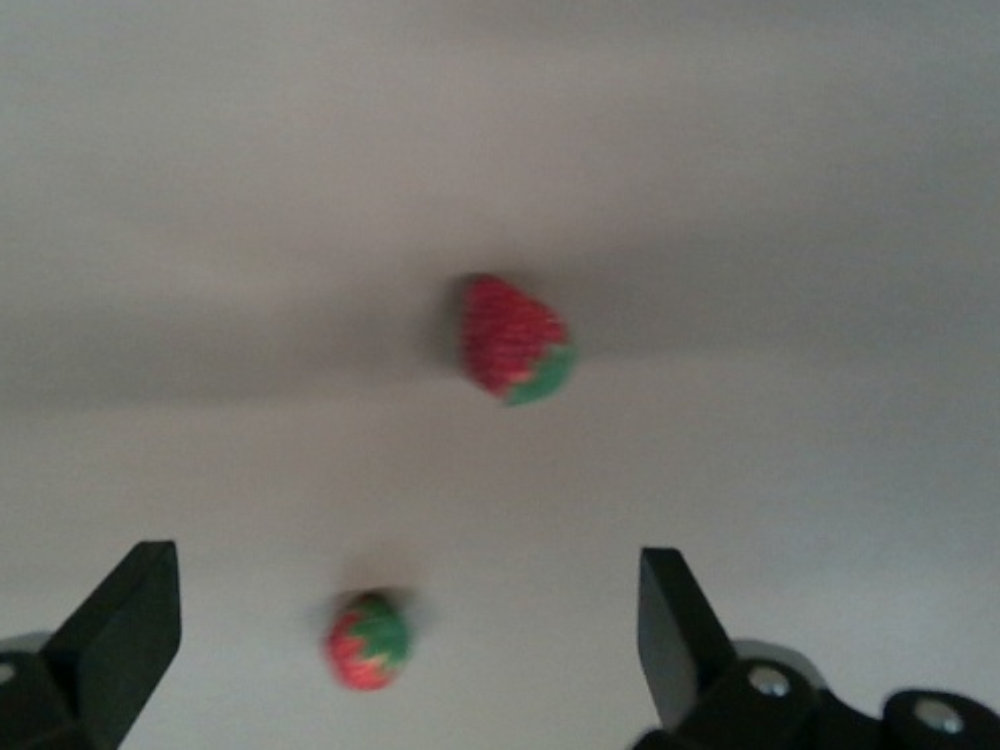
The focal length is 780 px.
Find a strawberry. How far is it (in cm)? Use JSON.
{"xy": [518, 352], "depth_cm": 22.9}
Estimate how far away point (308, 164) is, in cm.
22.3
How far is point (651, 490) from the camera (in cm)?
28.4
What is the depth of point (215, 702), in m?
0.329
